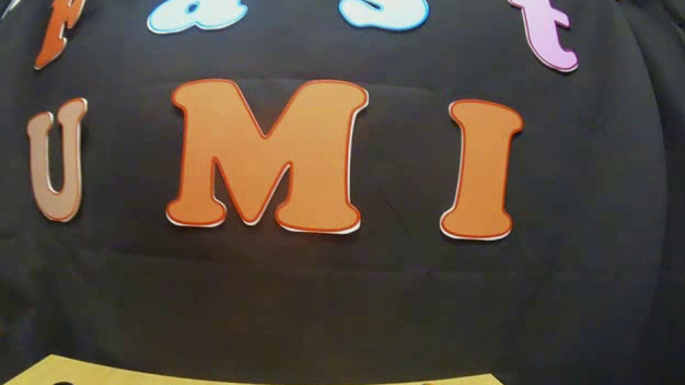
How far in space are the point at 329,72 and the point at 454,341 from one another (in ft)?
2.125

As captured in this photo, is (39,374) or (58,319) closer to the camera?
(39,374)

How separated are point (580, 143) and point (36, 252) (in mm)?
1231

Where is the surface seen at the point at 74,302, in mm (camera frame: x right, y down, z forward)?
(-573, 241, 553)

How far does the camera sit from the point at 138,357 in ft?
1.882

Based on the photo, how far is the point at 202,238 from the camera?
58.4 cm

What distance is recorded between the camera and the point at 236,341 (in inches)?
23.49

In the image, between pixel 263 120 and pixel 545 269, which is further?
pixel 545 269

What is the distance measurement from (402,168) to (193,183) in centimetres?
36.7

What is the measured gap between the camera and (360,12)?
611 millimetres

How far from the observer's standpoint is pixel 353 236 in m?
0.610

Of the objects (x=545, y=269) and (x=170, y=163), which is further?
(x=545, y=269)

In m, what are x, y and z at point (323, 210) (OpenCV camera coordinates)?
(-0.033, 0.035, 0.602)

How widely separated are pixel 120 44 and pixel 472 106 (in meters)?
0.715

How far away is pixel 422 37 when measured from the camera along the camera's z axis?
62.0cm

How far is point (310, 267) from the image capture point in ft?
1.985

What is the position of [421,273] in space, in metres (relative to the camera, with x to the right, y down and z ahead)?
(0.150, 0.169, 0.626)

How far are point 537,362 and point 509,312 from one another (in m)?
0.195

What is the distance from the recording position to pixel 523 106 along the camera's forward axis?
2.092 ft

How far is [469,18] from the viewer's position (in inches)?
24.83

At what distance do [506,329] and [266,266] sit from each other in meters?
0.536
